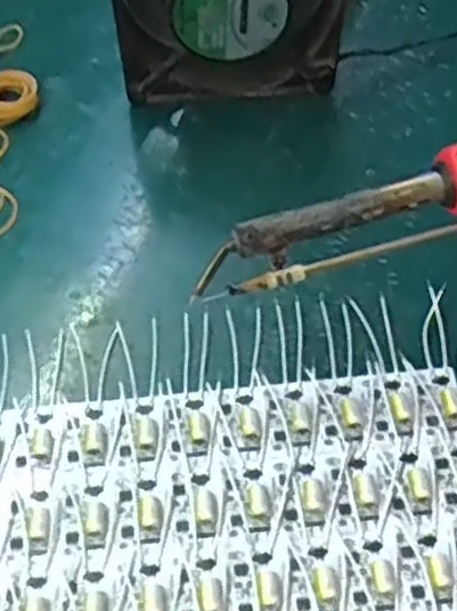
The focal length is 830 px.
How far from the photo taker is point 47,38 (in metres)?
0.505

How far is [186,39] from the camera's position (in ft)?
1.442

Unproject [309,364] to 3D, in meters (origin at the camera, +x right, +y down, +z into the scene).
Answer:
(0.038, 0.027, 0.389)

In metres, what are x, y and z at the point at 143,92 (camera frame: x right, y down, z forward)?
(-0.048, -0.120, 0.465)

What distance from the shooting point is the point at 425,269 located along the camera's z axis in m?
0.410

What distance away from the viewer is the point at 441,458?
362 millimetres

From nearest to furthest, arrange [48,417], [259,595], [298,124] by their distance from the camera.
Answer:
[259,595] < [48,417] < [298,124]

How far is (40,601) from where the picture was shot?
0.334m

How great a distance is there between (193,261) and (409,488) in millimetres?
153

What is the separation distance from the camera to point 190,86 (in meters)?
0.474

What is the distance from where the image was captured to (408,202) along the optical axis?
1.078 feet

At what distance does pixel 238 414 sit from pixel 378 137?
7.40 inches

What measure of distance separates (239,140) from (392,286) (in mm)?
127

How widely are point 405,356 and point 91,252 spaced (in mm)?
164

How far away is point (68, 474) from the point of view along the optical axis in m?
0.361

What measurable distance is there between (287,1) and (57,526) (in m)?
0.277

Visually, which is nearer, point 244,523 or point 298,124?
point 244,523

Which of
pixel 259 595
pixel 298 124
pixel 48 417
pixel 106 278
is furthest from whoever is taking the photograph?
pixel 298 124

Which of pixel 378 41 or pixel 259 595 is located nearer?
pixel 259 595

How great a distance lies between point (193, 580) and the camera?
33.7cm

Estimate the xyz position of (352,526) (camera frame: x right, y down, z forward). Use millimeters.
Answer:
(51, 91, 348)

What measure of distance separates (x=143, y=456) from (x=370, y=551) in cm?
10.3

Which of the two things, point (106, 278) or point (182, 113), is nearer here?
point (106, 278)
